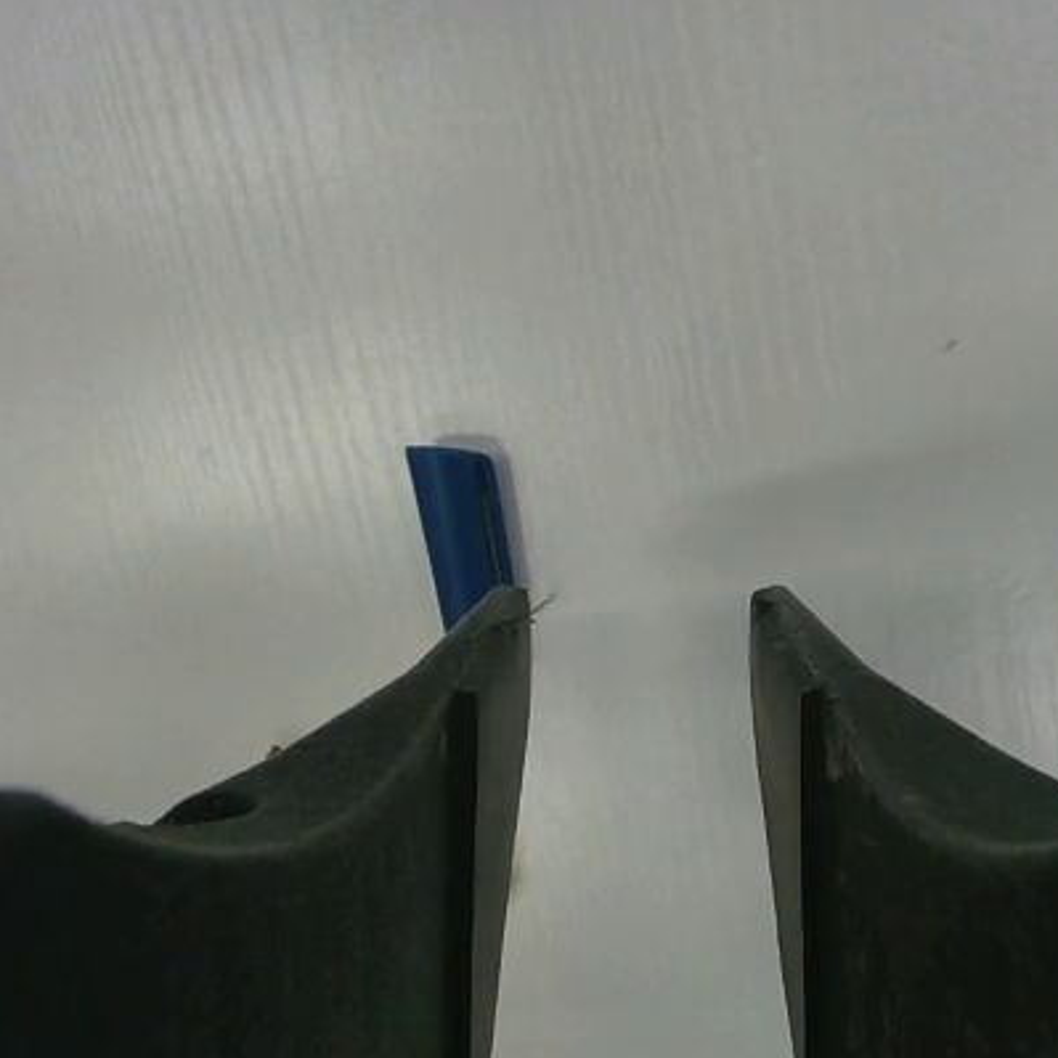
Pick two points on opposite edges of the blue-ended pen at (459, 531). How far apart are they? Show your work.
Physical size ~ 1.5 cm
Edges: (424, 539), (504, 521)
Apparent size = sqrt((504 - 424)**2 + (539 - 521)**2) = 82 px
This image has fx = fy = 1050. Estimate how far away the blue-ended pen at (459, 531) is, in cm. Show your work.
Depth = focal length * physical size / apparent size = 1050 * 1.5 / 82 = 19.2 cm
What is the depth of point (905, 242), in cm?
17.2
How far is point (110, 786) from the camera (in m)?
0.214
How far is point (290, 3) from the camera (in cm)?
18.1
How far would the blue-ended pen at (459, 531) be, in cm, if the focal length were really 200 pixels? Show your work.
Depth = focal length * physical size / apparent size = 200 * 1.5 / 82 = 3.7 cm
